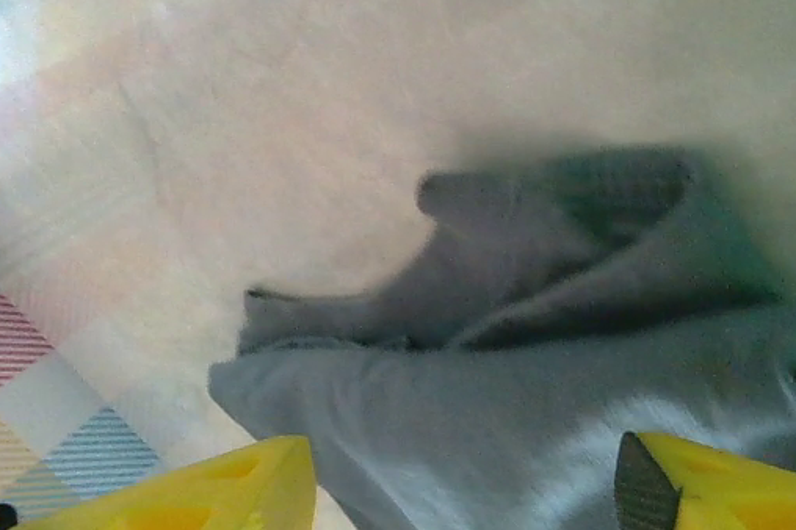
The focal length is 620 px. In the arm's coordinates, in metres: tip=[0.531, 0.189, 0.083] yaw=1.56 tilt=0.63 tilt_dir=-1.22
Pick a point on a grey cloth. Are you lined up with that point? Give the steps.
Grey cloth: at (585, 301)
Going straight down, the gripper lands at: (609, 267)
Offset right in the picture ≈ -0.004 m
Offset up in the picture ≈ -0.010 m
Picture right, in the arm's axes = (cos(yaw), sin(yaw)) = (cos(1.56), sin(1.56)) = (0.011, 1.000)
Picture up, in the arm's axes = (-sin(yaw), cos(yaw)) = (-1.000, 0.011)
Move = offset right × picture right + offset up × picture up = -0.004 × (0.011, 1.000) + (-0.010) × (-1.000, 0.011) = (0.010, -0.004) m
Goal = tip + move = (0.531, 0.189) + (0.010, -0.004) = (0.541, 0.185) m
Distance to move = √(0.010² + (-0.004)²) = 0.011 m
Lined up (within 0.02 m)? 0.011 < 0.02, so yes
